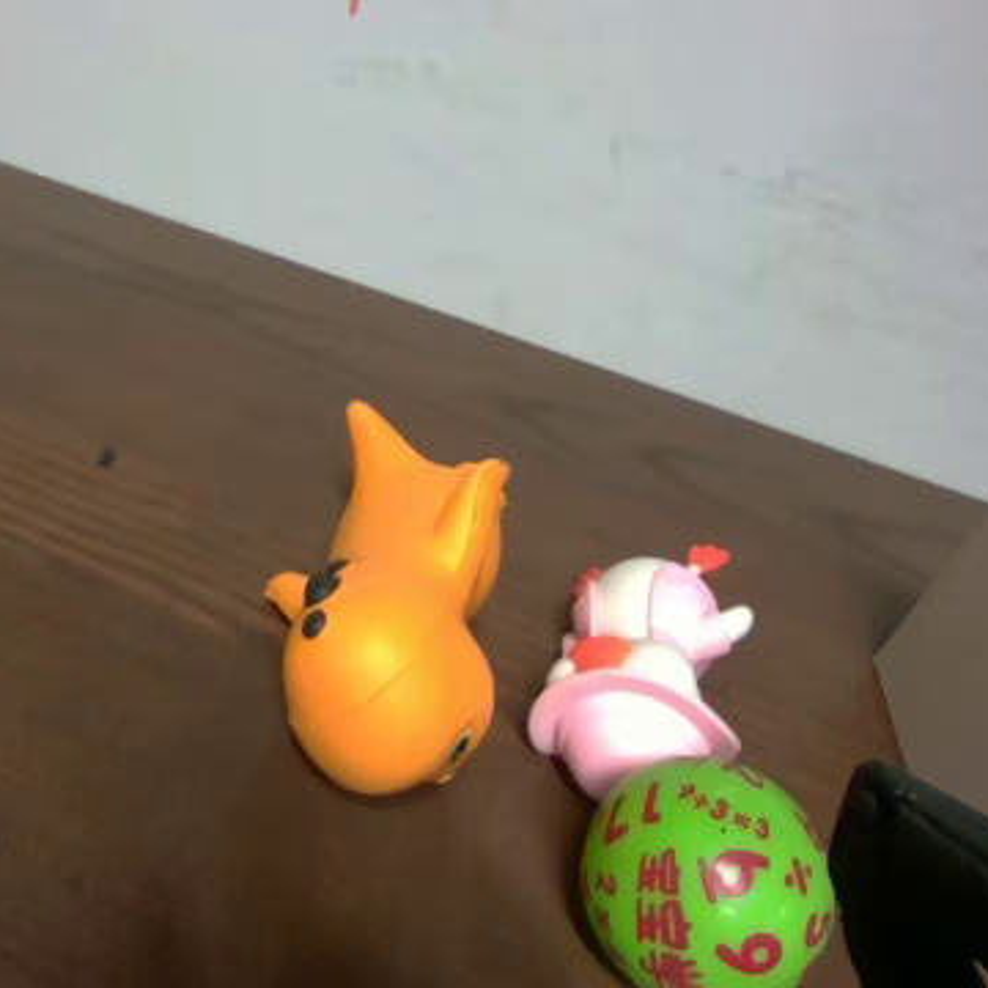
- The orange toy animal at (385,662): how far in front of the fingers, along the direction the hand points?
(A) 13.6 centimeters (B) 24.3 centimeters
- A
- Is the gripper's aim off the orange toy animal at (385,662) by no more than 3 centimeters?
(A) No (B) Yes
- A
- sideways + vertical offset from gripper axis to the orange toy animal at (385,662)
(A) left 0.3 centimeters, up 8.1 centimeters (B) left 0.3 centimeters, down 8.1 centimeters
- B
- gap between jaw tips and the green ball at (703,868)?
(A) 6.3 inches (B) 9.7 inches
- A
